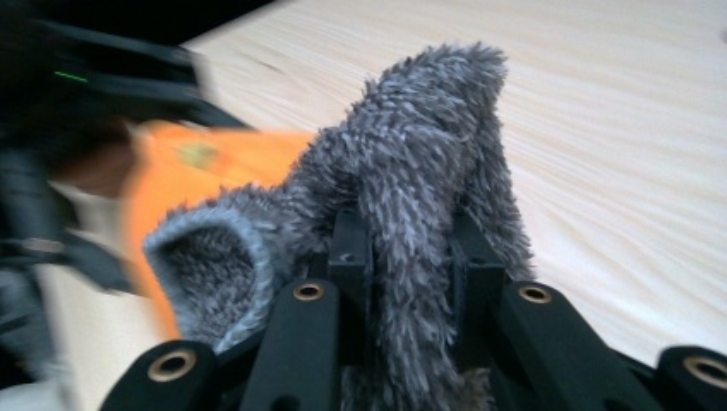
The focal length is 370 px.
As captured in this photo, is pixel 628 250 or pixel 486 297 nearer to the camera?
pixel 486 297

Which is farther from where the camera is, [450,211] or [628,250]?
[628,250]

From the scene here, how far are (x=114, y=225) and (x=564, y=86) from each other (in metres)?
0.371

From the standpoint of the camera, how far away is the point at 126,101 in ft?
0.572

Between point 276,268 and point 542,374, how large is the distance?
0.192 feet

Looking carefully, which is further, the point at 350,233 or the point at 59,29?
the point at 59,29

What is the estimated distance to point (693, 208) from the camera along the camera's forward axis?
0.668ft

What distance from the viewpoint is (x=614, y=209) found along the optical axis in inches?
8.36

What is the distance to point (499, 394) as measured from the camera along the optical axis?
66 mm

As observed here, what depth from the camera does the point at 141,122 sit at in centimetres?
18.7

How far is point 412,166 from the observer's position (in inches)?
3.36

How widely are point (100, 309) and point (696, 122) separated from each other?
1.326 ft

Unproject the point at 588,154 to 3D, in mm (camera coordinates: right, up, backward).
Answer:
(149, 33, -244)

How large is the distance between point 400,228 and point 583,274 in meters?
0.153

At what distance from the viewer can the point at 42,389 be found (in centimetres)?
28.8

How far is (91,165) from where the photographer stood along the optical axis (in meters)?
0.196

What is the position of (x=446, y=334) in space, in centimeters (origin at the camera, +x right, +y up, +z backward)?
(1.7, -2.7, -7.6)

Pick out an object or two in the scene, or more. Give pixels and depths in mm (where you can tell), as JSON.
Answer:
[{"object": "grey cloth", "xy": [412, 196], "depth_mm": 84}, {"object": "orange plush", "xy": [189, 172]}]
